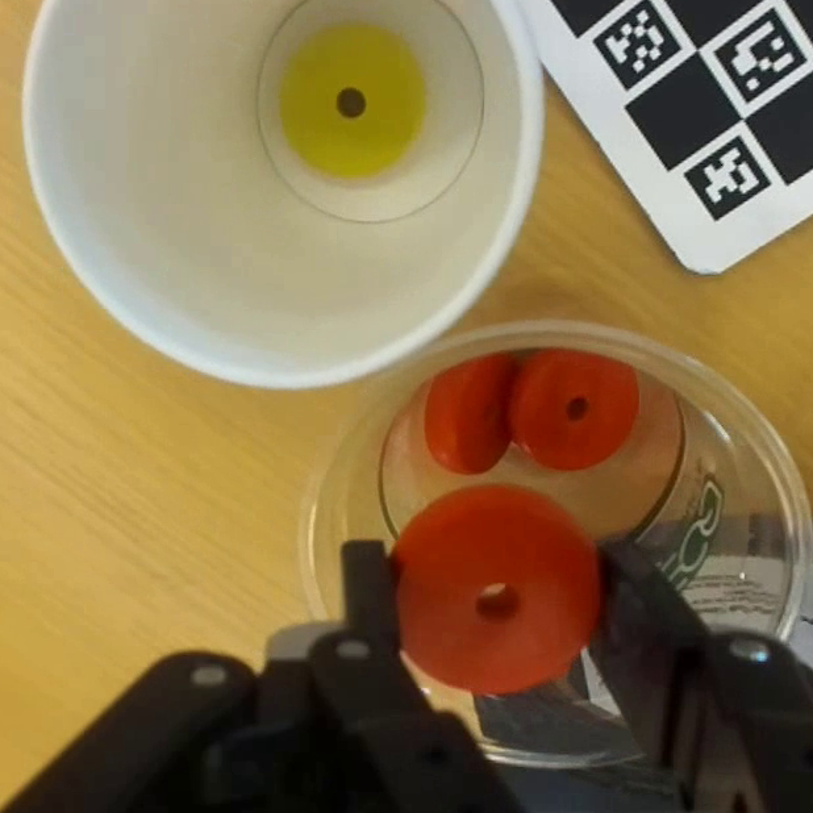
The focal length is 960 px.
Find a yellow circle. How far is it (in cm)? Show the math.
Pixel: (353, 87)
Endpoints: (279, 101), (425, 101)
Size in the image = 425 - 279 = 146 px
Actual size ≈ 3.8 cm
Depth = focal length × actual size / size in the image = 960 × 3.8 / 146 = 25.0 cm
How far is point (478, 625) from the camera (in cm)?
16.4
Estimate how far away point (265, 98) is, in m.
0.255
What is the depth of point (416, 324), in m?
0.172
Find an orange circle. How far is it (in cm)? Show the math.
Pixel: (493, 554)
Endpoints: (489, 486), (506, 692)
Size in the image = √((506 - 489)² + (692 - 486)²) = 207 px
Actual size ≈ 3.6 cm
Depth = focal length × actual size / size in the image = 960 × 3.6 / 207 = 16.7 cm
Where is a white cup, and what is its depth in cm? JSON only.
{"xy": [283, 225], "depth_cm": 25.5}
